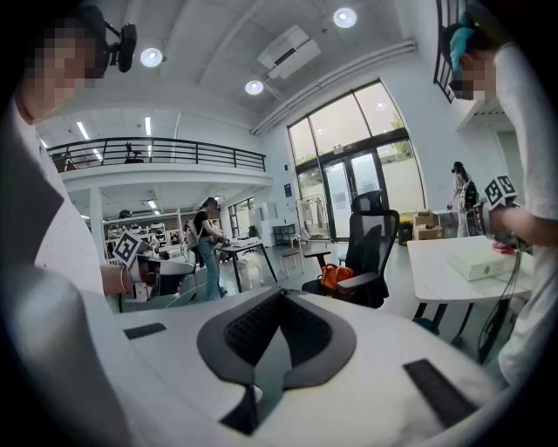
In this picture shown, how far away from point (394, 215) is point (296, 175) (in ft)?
13.503

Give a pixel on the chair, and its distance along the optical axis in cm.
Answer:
(371, 235), 85.7 cm

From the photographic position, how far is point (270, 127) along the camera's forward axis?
15.418ft

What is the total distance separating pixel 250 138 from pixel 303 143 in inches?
87.85

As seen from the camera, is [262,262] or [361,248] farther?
[262,262]

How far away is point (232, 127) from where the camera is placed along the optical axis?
13.985ft

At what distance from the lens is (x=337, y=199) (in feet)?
12.171

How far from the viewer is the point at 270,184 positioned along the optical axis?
5014 mm

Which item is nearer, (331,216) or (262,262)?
(262,262)

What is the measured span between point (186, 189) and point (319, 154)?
4425 millimetres

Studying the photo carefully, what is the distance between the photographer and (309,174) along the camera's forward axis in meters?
4.237

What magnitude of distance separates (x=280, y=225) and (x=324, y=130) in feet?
11.785

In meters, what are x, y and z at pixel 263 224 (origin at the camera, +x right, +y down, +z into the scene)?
(-0.633, 0.151, 5.074)

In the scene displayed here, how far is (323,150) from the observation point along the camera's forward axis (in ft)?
12.282

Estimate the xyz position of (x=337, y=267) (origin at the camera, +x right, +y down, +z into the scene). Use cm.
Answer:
(39.6, 32.0, 83.3)

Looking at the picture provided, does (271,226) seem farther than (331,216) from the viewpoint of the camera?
Yes

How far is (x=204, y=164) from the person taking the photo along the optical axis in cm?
354.8

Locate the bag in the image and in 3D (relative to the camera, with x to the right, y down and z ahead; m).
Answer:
(336, 278), at (0.377, 0.378, 0.792)

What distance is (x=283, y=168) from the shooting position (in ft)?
15.001
